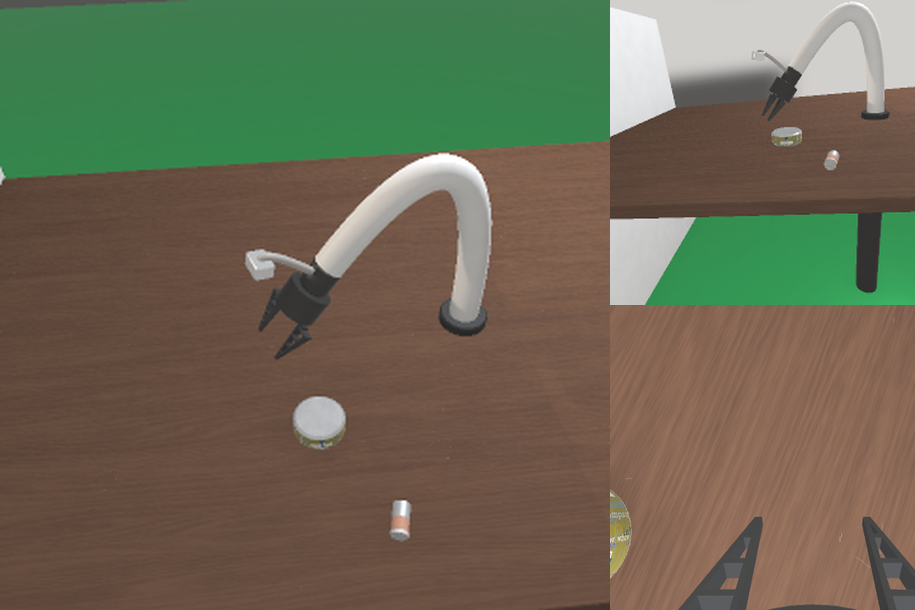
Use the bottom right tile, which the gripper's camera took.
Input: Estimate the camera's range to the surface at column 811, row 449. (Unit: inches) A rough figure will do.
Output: 9 inches
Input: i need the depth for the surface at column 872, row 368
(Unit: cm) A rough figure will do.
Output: 23 centimetres
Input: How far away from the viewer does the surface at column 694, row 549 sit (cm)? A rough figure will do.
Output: 22 centimetres
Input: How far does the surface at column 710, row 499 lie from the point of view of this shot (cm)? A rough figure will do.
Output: 23 centimetres
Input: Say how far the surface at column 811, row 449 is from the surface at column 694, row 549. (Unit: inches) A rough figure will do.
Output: 5 inches
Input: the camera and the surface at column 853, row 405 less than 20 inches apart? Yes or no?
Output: yes
